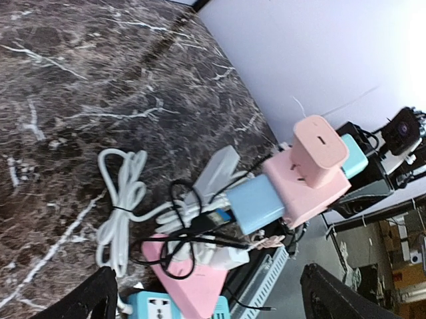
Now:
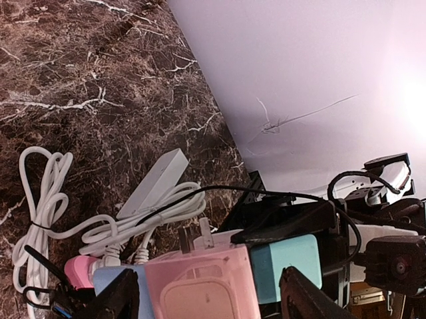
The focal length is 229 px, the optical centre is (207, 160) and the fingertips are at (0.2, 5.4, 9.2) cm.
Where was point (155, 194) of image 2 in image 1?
[215, 184]
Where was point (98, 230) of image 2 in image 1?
[170, 214]
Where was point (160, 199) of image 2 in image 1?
[219, 188]
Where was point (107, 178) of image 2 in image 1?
[172, 173]
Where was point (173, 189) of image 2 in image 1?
[230, 179]
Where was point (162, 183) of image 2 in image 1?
[219, 175]
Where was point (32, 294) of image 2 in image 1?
[115, 268]
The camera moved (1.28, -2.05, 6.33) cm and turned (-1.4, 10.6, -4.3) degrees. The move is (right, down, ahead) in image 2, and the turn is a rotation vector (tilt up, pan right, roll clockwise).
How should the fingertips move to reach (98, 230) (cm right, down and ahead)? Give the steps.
Match in image 1: (170, 214)
Lens distortion: too large to triangulate
Estimated depth ~ 24.5 cm
Right of the camera ~ -13.0 cm
Down from the camera ~ 8.4 cm
Offset = (right, down, depth) - fingertips = (-13.0, 8.4, 24.5) - (0.2, 5.4, 9.2) = (-13.2, 3.0, 15.3) cm
Would the fingertips close on that exact spot? no
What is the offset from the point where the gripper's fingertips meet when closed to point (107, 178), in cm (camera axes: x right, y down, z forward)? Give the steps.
Match in image 1: (172, 173)
Lens distortion: too large to triangulate
Estimated depth ~ 31.0 cm
Right of the camera ~ -14.5 cm
Down from the camera ~ 2.6 cm
Offset = (right, down, depth) - fingertips = (-14.5, 2.6, 31.0) - (0.2, 5.4, 9.2) = (-14.7, -2.8, 21.8) cm
Would the fingertips close on that exact spot? no
